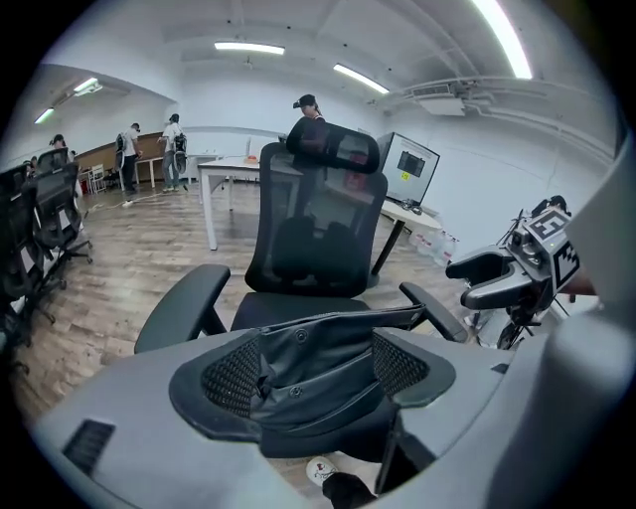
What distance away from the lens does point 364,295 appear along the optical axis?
1.260m

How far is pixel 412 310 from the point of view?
25.0 centimetres

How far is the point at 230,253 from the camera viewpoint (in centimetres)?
129.3

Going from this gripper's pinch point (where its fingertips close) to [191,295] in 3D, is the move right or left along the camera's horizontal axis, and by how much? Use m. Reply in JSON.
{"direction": "left", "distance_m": 0.227}

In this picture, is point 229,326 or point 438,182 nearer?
point 229,326

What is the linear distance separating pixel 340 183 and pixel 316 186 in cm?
9.5

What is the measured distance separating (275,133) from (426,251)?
4.541 m

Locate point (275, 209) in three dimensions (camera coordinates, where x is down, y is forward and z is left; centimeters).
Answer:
(-15.8, 50.2, 15.3)

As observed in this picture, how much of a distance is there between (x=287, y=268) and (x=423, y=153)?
1231 millimetres

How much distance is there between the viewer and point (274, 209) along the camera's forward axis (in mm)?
501

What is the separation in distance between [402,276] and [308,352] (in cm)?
180.8

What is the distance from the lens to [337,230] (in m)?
0.560

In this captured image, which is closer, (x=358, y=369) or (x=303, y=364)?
(x=303, y=364)

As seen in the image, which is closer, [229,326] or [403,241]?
[229,326]

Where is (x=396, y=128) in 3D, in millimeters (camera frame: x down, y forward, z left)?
(-3742, 3395, -2282)

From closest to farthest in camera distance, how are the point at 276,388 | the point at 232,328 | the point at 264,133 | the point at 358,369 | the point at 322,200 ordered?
the point at 276,388, the point at 358,369, the point at 232,328, the point at 322,200, the point at 264,133

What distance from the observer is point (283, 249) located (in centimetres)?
52.4

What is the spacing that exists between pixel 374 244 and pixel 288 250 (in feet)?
6.435

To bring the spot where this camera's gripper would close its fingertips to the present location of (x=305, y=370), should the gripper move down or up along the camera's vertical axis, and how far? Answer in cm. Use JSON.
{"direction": "down", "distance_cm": 11.2}

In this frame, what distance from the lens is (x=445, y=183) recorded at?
7.870 ft

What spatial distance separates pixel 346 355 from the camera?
215mm

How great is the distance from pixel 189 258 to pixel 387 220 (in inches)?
156.51

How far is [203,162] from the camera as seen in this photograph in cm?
293.8

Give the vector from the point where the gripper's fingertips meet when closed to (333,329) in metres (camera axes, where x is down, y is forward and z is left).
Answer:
(0.055, 0.091, -0.012)

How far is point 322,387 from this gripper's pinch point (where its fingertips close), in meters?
0.160

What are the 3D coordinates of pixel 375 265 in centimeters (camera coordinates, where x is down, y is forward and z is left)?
(12.6, 153.5, -59.3)

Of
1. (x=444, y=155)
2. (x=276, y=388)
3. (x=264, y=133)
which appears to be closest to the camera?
(x=276, y=388)
